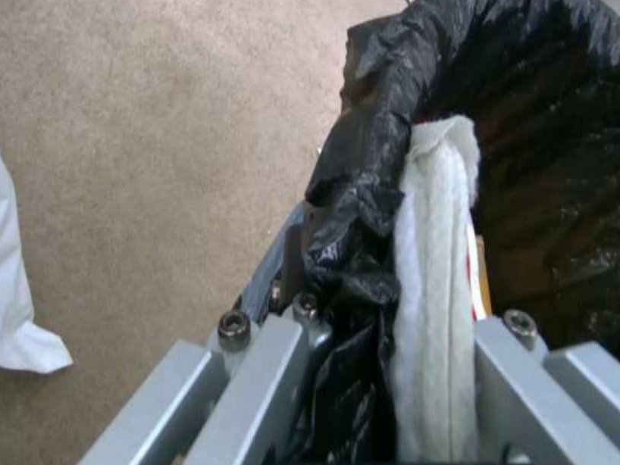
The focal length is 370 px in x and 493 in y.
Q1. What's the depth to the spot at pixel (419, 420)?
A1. around 3.5 inches

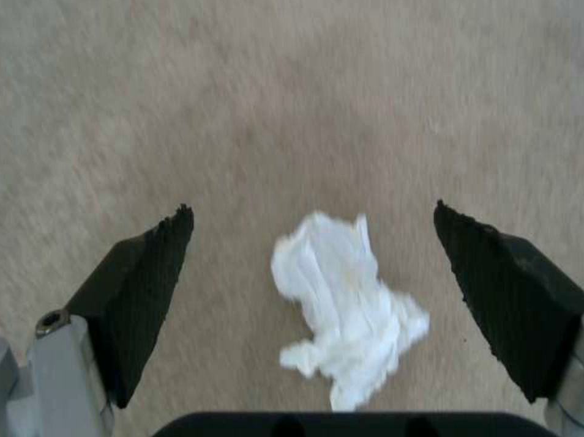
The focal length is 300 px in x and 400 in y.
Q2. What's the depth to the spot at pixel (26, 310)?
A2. around 8.9 inches

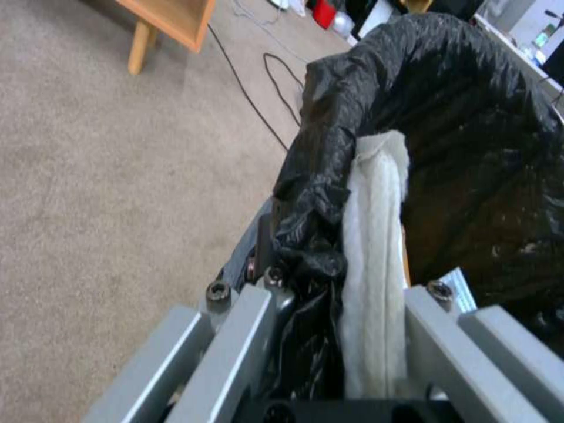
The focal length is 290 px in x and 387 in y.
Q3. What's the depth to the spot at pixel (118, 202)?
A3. around 23.5 inches

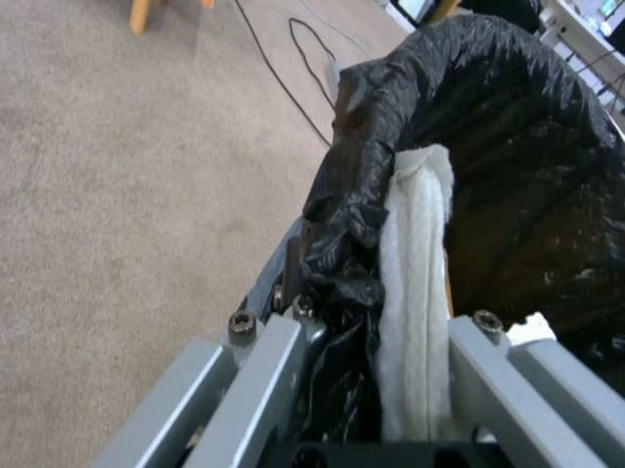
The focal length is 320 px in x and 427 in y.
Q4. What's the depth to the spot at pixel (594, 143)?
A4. around 6.5 inches

